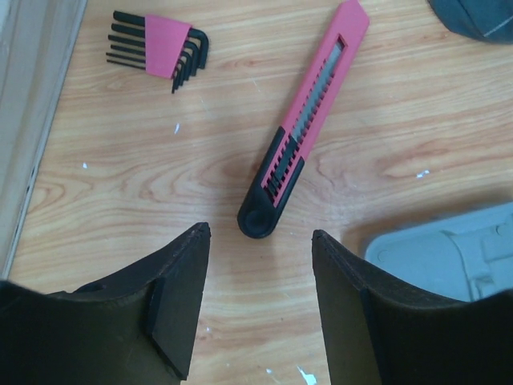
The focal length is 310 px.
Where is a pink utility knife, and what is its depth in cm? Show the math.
Location: (268, 196)
Endpoints: (289, 111), (321, 126)
Apparent size = √((321 − 289)² + (126 − 111)²) = 35 px
Actual size ≈ 2.2 cm
Distance = focal length × actual size / apparent size = 310 × 2.2 / 35 = 19.5 cm
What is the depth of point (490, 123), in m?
0.208
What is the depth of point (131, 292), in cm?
6.9
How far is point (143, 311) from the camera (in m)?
0.069
